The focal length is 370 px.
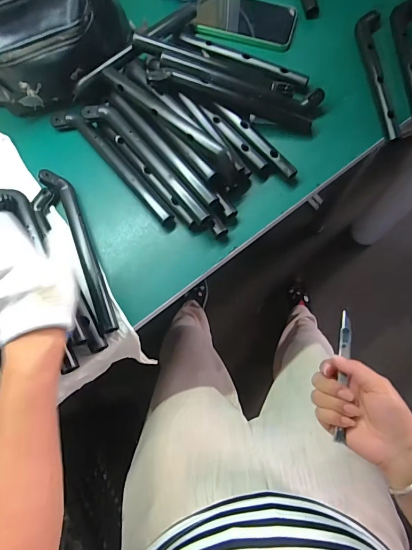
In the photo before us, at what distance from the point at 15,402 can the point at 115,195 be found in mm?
318

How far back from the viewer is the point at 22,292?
1.197 feet

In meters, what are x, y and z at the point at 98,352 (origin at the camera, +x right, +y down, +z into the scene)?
(-0.137, 0.101, 0.483)

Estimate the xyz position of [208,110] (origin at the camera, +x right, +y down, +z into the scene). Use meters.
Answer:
(0.005, -0.245, 0.557)

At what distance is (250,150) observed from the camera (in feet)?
1.76

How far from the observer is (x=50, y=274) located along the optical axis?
1.256 feet

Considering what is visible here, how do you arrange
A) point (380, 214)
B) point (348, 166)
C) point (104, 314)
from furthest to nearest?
point (380, 214), point (348, 166), point (104, 314)

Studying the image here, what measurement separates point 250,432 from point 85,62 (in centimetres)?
59.0

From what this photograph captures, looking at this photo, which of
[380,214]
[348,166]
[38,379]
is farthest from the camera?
[380,214]

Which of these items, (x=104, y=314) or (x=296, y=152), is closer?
(x=104, y=314)

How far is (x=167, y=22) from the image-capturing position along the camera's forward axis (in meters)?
0.59

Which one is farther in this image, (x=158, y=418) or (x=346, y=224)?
(x=346, y=224)

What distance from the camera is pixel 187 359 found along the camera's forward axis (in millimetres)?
685

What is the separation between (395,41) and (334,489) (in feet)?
2.22

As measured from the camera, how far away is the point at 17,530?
12.15 inches

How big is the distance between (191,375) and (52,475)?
33.9cm

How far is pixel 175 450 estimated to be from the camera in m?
0.51

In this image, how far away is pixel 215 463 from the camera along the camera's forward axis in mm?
483

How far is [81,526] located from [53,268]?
435mm

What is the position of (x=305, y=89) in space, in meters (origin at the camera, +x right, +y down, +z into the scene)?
(0.154, -0.285, 0.567)

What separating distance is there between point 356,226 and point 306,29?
30.88 inches

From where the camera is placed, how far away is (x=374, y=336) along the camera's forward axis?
134.9cm

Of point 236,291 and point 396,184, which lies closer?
point 396,184
